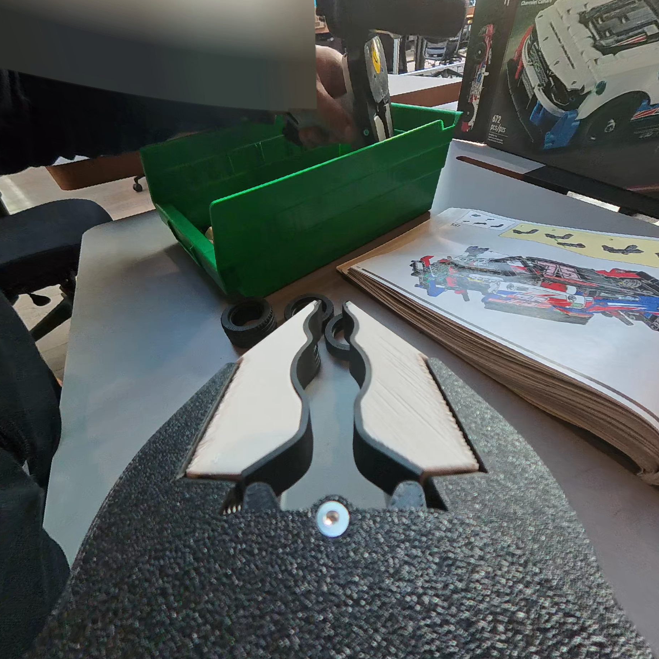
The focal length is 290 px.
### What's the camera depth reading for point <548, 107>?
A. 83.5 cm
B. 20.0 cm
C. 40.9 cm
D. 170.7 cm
C

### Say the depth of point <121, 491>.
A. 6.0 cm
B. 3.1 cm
A

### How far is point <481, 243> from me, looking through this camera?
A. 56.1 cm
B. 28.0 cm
B

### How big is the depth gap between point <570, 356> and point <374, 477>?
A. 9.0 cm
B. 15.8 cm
A

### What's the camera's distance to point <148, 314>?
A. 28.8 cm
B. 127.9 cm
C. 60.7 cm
A

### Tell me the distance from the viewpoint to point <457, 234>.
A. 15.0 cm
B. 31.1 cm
B

